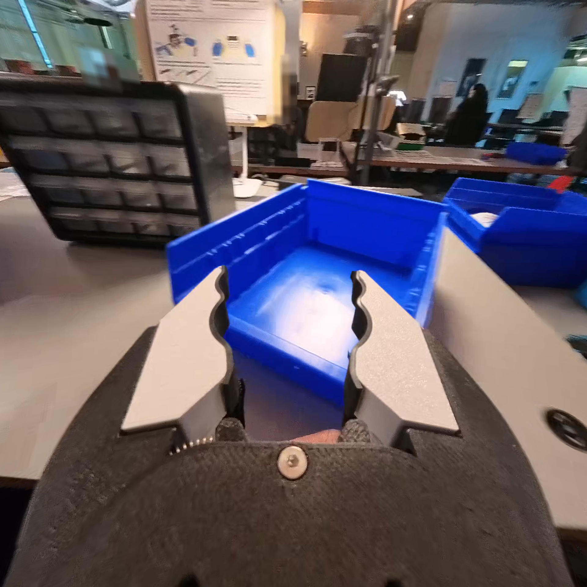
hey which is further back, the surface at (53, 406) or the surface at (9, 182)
The surface at (9, 182)
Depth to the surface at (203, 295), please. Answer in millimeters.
107 mm
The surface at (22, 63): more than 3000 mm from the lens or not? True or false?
True
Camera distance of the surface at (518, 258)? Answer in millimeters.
529 mm
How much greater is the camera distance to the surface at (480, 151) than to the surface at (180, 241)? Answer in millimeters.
1883 mm
